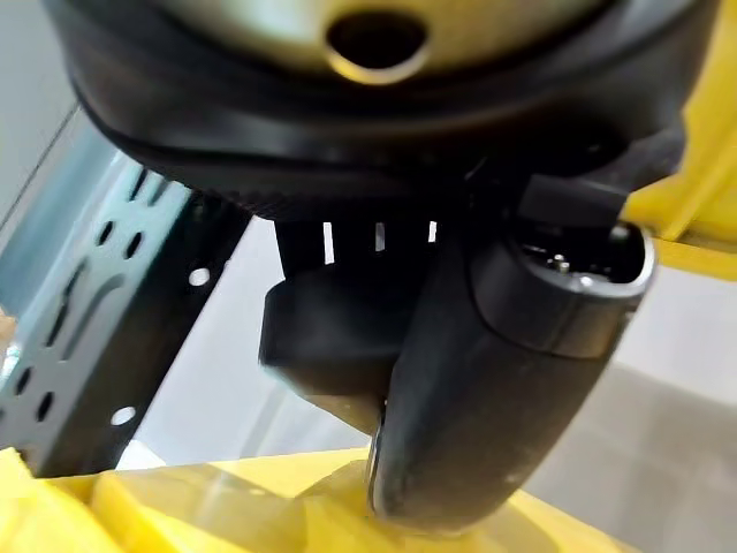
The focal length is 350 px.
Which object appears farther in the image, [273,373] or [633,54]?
[273,373]

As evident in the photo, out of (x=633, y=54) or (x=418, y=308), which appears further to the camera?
(x=418, y=308)

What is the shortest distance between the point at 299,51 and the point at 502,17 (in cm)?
2.5

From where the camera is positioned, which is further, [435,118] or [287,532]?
[287,532]

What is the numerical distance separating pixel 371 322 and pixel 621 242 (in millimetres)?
52

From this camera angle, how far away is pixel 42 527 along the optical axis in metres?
0.094

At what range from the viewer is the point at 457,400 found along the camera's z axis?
0.226ft

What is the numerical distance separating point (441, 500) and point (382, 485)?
16mm

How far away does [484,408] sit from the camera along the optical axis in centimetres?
6.8

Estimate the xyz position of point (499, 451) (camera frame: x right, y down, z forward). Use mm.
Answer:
(25, 35, 75)

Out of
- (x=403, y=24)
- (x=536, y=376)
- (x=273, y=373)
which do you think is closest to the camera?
(x=403, y=24)

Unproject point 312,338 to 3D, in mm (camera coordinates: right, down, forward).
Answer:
(-17, 12, 85)

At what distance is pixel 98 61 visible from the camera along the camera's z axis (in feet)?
0.142

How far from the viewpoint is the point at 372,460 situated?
99mm

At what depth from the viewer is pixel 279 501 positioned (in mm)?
114

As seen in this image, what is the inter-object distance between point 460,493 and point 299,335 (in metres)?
0.055

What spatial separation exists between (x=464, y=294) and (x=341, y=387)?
4.3 centimetres

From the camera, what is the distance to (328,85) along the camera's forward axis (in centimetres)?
4.6

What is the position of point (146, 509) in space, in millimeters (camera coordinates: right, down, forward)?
(-66, 61, 96)

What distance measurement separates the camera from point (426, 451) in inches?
3.07

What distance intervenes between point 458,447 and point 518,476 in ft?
0.058

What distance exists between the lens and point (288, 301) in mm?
91

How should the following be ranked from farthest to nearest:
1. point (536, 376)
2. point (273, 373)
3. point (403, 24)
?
point (273, 373) → point (536, 376) → point (403, 24)
